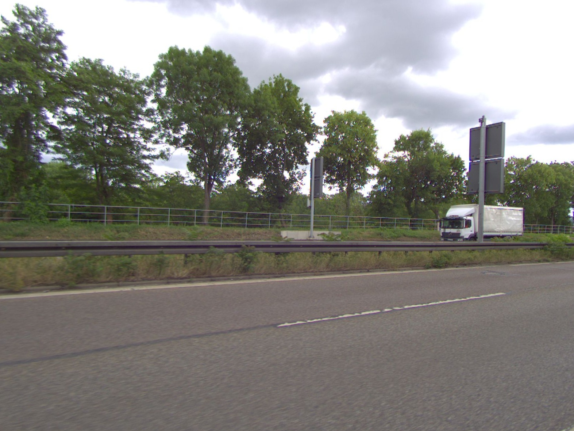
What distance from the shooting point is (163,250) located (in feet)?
27.6

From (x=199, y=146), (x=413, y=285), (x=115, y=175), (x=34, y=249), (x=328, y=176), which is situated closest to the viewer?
(x=34, y=249)

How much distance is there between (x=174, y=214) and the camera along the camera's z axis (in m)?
32.4

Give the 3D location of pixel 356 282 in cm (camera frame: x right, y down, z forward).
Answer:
(165, 154, 859)

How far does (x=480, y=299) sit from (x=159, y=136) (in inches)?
1177

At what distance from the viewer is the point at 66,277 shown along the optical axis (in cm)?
733

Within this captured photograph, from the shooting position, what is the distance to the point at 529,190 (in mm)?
54009

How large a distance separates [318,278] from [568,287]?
19.8 feet

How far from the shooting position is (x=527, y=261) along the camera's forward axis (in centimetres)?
1530

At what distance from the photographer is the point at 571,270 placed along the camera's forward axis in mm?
12355

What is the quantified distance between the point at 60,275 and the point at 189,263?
267 cm

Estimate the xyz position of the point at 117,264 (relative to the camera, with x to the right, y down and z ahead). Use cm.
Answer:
(-372, 105, 783)

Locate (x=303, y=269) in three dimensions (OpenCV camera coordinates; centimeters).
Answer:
(46, 145, 1010)

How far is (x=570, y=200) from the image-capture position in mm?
67981

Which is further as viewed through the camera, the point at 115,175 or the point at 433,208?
the point at 433,208

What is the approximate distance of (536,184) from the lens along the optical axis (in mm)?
52525

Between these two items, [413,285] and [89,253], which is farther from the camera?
[413,285]

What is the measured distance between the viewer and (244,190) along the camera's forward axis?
3757 cm

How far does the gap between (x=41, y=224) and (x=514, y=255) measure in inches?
979

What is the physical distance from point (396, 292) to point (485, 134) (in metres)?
12.6

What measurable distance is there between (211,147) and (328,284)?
82.1ft

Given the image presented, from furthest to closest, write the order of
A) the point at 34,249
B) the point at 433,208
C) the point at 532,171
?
the point at 532,171 → the point at 433,208 → the point at 34,249

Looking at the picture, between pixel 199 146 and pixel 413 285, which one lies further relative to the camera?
pixel 199 146
